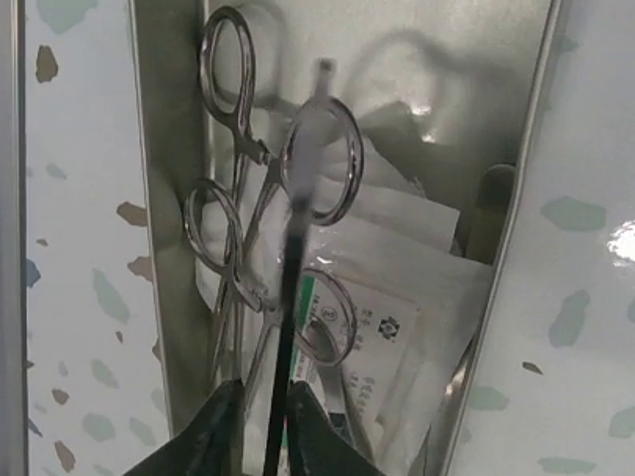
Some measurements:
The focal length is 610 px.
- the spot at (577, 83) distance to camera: 5.2 inches.
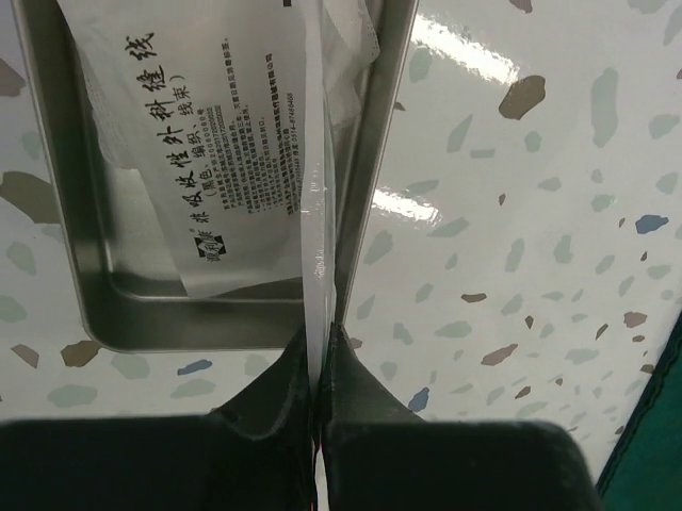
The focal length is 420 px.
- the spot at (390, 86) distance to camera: 5.2 inches.
